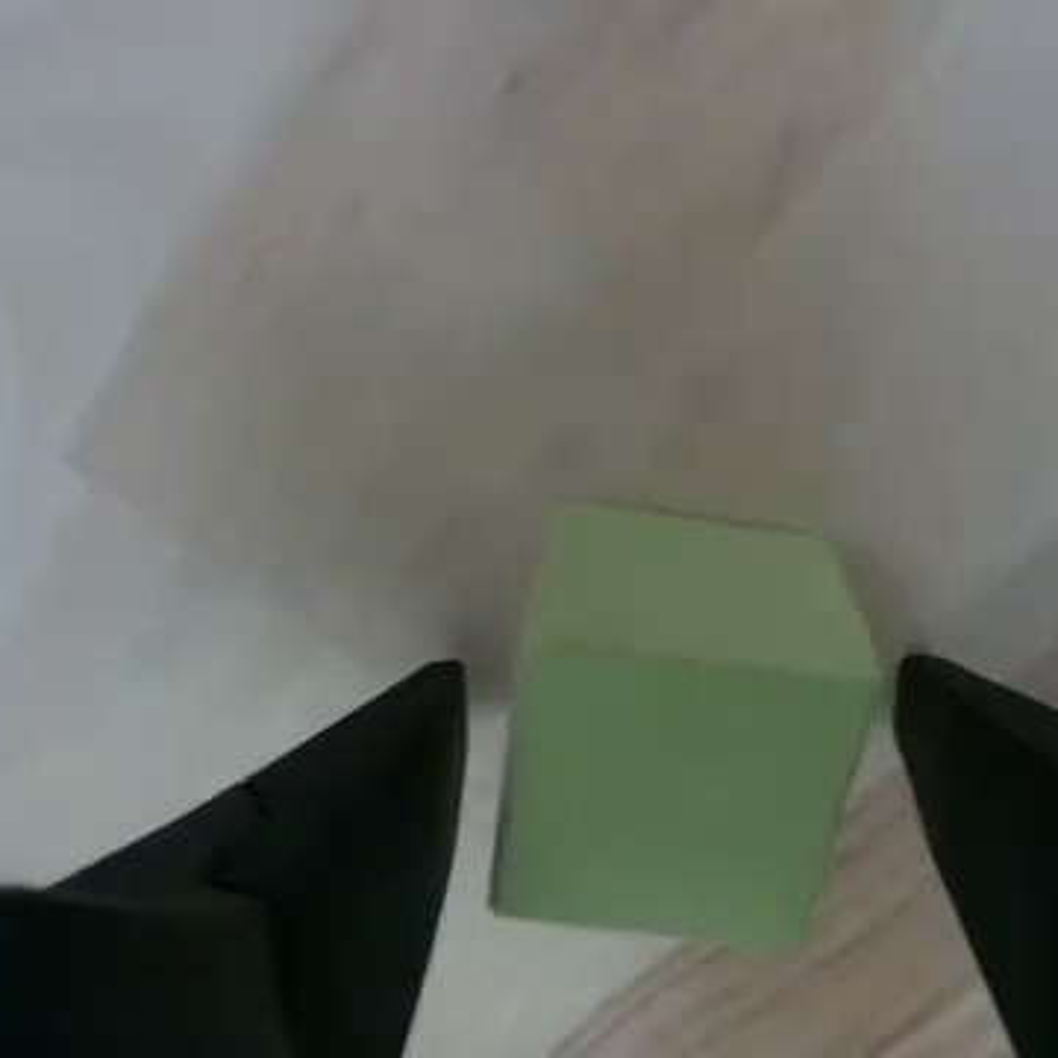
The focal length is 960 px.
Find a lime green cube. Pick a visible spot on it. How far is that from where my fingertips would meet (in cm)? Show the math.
Where the fingertips would meet: at (685, 704), depth: about 11.0 cm
Lime green cube: at (683, 733), depth: about 8.6 cm
Forward = object depth - fingertip depth = 8.6 - 11.0 = -2.4 cm
Right of the fingertips: about -0.2 cm
Down from the fingertips: about -0.1 cm
Straight-line distance = sqrt(forward^2 + right^2 + down^2) = sqrt((-2.4)^2 + (-0.2)^2 + (-0.1)^2) = 2.4 cm
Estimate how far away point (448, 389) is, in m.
0.106
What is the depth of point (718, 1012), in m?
0.141
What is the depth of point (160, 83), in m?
0.095
